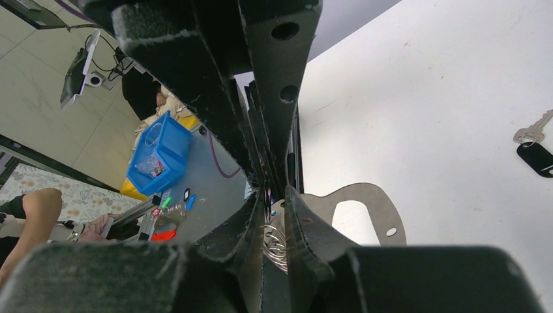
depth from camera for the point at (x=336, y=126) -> 541mm
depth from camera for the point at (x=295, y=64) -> 96mm
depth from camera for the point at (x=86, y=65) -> 691mm
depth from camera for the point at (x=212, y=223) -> 630mm
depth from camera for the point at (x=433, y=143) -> 394mm
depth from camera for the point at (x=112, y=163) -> 2604mm
